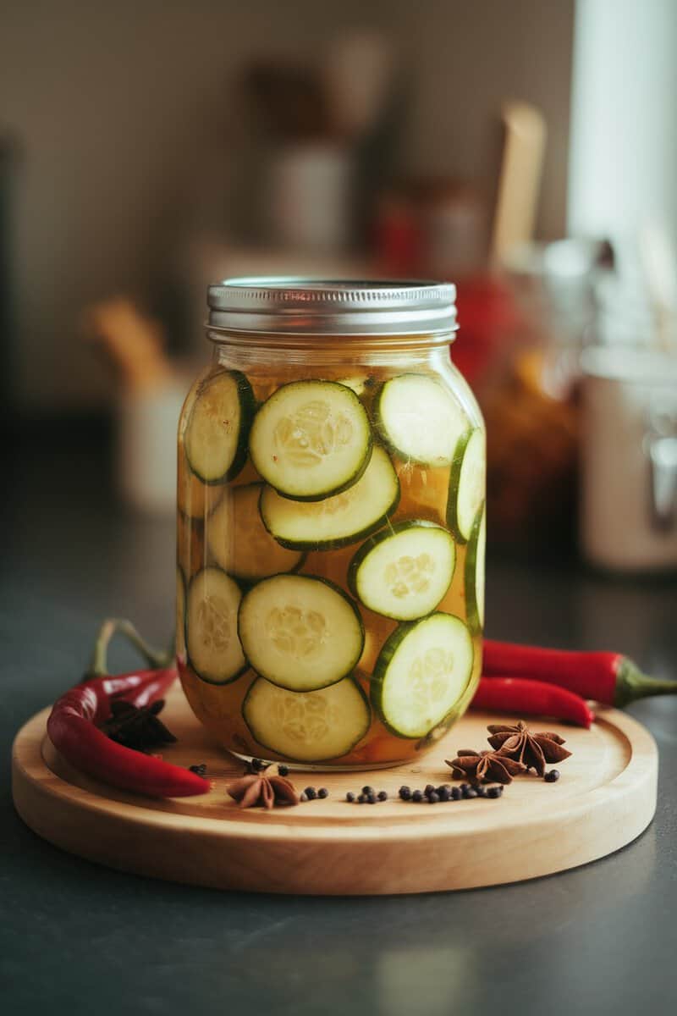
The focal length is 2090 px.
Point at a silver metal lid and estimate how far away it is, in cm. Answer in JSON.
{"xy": [333, 306], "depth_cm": 58.6}
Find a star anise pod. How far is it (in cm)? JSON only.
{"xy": [528, 745], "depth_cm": 62.4}
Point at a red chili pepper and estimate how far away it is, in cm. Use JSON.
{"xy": [97, 746], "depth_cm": 60.4}
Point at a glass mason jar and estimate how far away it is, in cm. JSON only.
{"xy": [331, 522], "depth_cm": 58.5}
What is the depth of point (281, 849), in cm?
56.7
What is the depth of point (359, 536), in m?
0.586
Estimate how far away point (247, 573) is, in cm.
59.6
